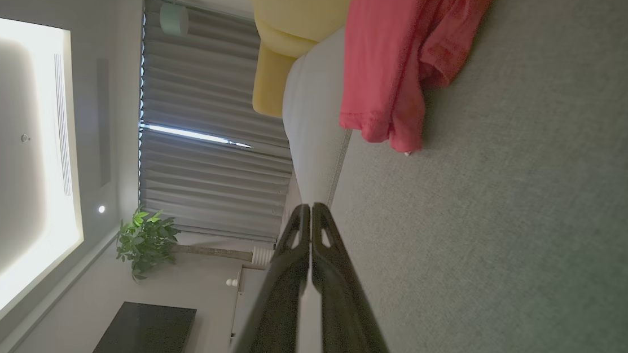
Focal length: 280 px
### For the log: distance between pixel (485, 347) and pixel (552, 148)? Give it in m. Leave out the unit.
0.101

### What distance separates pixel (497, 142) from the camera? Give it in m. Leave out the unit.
0.151

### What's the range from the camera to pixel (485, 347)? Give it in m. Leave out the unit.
0.134

